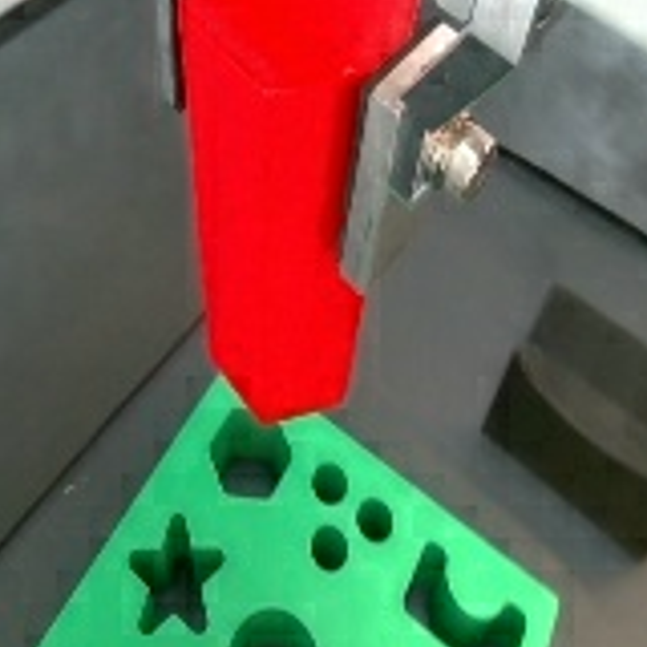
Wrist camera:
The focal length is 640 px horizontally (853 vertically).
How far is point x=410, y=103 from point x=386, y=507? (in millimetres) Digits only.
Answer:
319
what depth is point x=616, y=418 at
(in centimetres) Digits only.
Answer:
50.3
